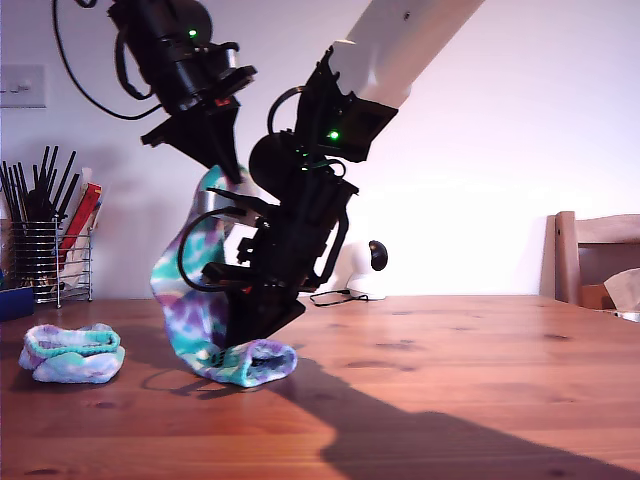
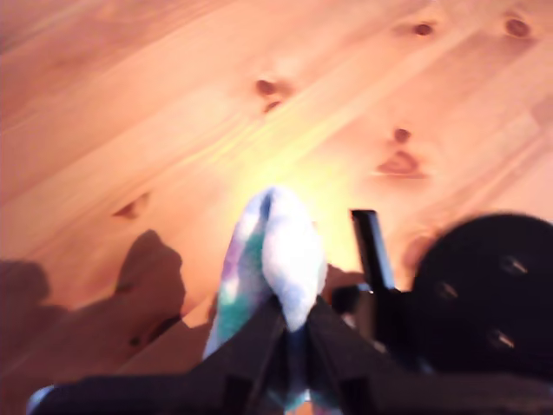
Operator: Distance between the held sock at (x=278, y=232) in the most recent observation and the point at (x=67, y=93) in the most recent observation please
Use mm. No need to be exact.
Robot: Straight line: 256 millimeters.
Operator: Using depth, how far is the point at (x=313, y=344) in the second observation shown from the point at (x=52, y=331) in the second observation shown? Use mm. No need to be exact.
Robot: Straight line: 250 millimeters.
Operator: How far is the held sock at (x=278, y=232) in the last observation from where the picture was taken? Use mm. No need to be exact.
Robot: That's 114 millimeters.
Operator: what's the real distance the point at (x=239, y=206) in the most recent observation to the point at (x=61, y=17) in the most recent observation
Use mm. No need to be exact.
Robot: Best guess: 194 millimeters.
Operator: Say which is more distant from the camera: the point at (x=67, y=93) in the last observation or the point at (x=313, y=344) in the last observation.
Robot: The point at (x=67, y=93) in the last observation lies farther out.
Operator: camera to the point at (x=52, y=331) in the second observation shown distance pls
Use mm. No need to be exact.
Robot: Maybe 278 millimeters.
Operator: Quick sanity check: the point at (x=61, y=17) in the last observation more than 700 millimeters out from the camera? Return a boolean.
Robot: false
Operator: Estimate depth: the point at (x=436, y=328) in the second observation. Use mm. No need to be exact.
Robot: Roughly 139 millimeters.
